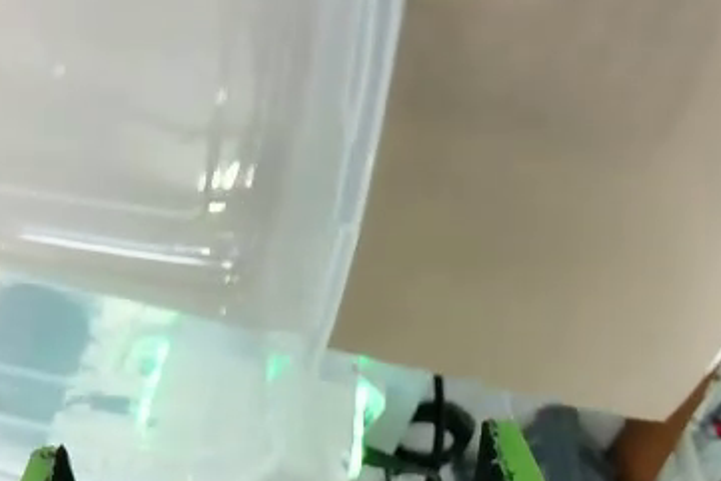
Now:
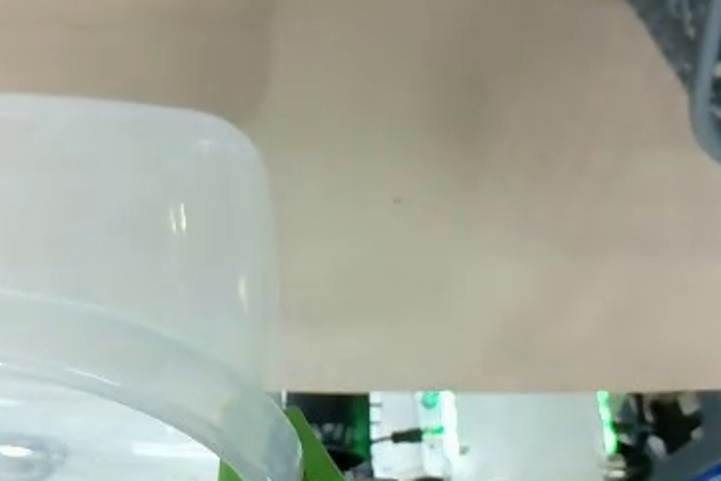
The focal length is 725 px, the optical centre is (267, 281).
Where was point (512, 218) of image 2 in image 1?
out of view
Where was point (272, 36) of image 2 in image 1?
out of view
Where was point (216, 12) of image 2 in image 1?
out of view
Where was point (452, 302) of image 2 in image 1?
[71, 123]
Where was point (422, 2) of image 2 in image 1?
out of view
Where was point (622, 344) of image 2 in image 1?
[330, 259]
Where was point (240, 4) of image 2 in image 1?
out of view
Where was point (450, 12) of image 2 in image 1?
out of view
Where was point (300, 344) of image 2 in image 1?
out of view
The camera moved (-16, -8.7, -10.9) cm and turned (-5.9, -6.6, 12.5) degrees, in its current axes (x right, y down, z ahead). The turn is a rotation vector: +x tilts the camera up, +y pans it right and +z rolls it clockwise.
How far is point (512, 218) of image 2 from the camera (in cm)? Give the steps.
Same point in image 1: out of view, so can't triangulate
Depth ≈ 34.1 cm
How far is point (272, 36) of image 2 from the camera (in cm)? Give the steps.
Same point in image 1: out of view, so can't triangulate
Depth ≈ 28.6 cm
